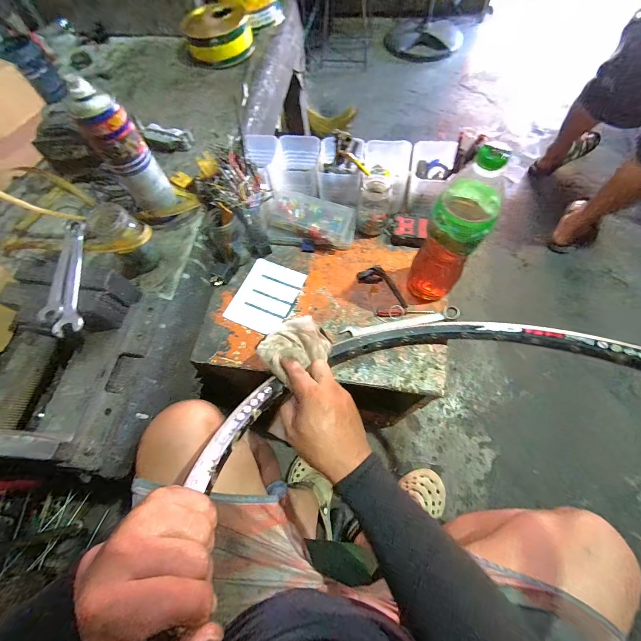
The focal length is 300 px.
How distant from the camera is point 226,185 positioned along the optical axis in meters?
0.543

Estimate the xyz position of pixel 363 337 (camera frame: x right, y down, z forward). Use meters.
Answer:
(0.070, 0.028, 0.493)

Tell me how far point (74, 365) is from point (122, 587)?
0.352m

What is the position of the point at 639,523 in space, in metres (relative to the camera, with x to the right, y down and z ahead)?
(0.826, 0.524, 0.787)

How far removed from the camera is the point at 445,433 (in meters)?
0.895

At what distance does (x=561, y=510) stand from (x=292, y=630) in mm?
454

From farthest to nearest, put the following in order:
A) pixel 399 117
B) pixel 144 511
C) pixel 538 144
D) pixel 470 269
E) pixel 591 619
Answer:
pixel 399 117 → pixel 538 144 → pixel 470 269 → pixel 591 619 → pixel 144 511

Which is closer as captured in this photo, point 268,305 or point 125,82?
point 268,305

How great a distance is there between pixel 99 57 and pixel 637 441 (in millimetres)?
1851

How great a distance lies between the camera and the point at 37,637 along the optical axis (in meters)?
0.622

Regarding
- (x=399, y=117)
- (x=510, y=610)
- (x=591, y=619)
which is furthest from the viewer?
(x=399, y=117)

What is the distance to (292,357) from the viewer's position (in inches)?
16.88

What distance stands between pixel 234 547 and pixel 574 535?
0.479m

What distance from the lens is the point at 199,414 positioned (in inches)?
16.77

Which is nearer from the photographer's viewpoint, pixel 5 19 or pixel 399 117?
pixel 5 19

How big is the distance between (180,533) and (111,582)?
43mm

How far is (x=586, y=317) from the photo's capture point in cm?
104.1

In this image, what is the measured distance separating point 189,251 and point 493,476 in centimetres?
95.4

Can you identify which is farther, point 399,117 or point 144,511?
point 399,117

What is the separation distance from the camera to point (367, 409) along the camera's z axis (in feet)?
2.576

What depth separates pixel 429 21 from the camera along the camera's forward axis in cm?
167.9

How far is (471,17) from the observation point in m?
1.702

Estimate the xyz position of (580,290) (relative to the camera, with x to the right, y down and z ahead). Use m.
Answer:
(0.915, -0.107, 1.073)
